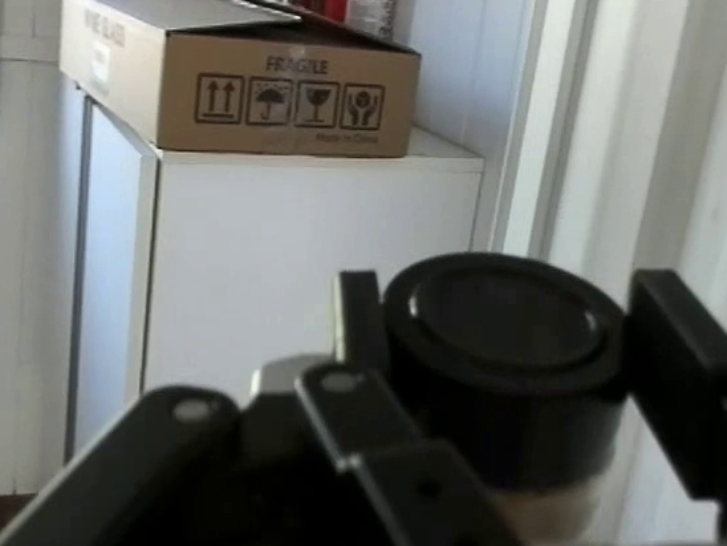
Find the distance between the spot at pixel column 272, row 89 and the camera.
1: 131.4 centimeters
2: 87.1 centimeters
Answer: 2
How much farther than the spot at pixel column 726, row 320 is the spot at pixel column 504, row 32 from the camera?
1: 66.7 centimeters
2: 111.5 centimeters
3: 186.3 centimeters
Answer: 1
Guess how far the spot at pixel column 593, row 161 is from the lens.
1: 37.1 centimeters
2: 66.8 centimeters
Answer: 1
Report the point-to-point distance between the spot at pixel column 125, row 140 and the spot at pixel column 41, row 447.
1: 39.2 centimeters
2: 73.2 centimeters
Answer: 2
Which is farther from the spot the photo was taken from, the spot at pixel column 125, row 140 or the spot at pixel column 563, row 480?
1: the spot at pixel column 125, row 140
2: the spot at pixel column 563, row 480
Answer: 1
